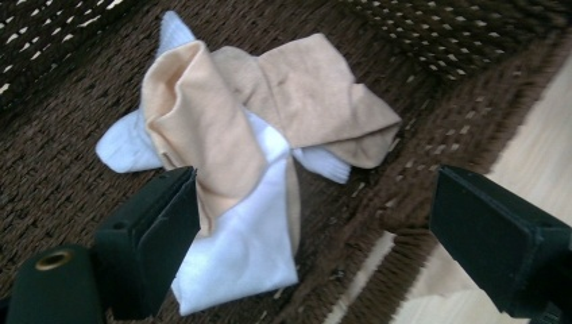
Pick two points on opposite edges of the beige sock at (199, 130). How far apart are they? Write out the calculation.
Physical size ≈ 10.0 cm
Opposite edges: (159, 58), (239, 200)
Apparent size = √((239 - 159)² + (200 - 58)²) = 163 px
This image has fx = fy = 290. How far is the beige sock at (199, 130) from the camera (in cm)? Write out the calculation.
Distance = focal length × physical size / apparent size = 290 × 10.0 / 163 = 17.8 cm
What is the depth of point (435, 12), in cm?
20.5
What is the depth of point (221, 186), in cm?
19.3
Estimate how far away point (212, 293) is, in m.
0.194
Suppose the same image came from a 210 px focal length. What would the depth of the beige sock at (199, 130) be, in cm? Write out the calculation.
Distance = focal length × physical size / apparent size = 210 × 10.0 / 163 = 12.9 cm
